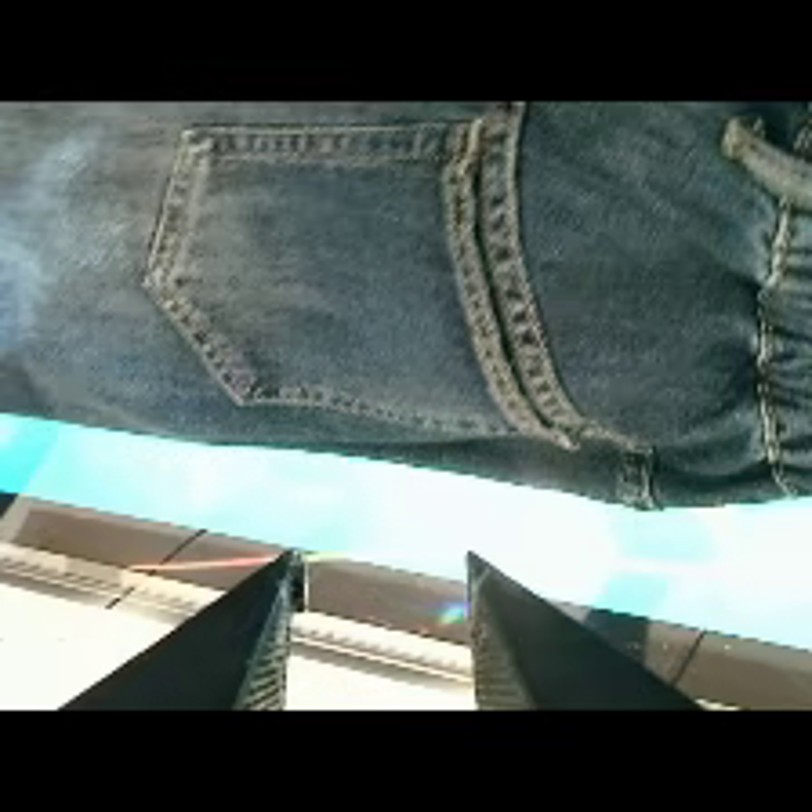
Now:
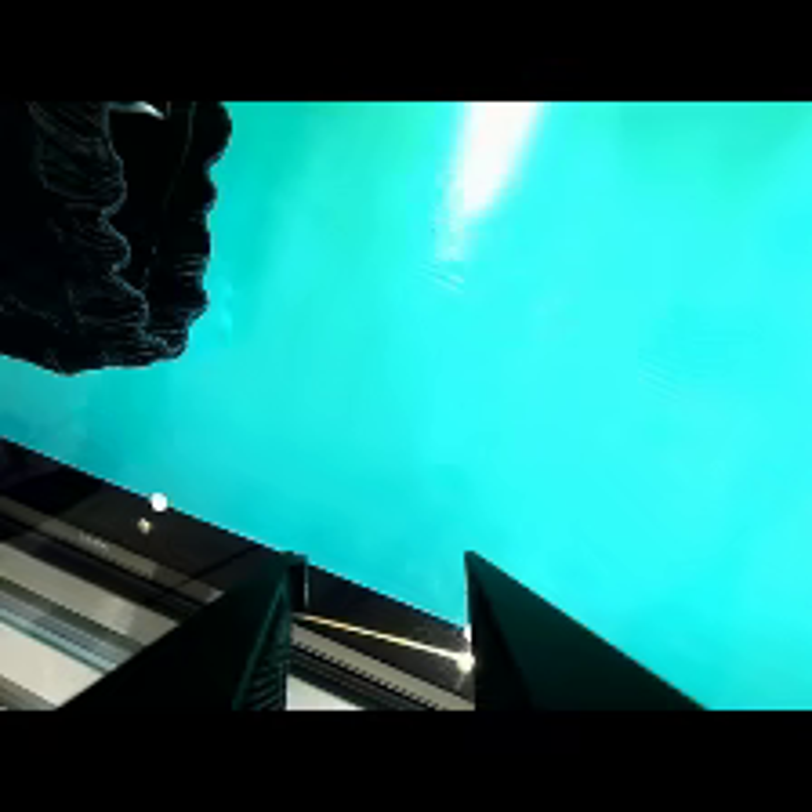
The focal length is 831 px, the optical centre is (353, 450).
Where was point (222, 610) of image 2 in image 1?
on the gripper
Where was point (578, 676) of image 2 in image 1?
on the gripper
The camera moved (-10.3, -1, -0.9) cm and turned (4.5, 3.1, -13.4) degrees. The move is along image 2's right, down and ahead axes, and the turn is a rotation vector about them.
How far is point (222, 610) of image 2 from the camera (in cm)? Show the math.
Match in image 1: it moves with the camera, so can't triangulate
Estimated depth ≈ 16.1 cm
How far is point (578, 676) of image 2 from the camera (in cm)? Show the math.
Match in image 1: it moves with the camera, so can't triangulate
Estimated depth ≈ 13.5 cm
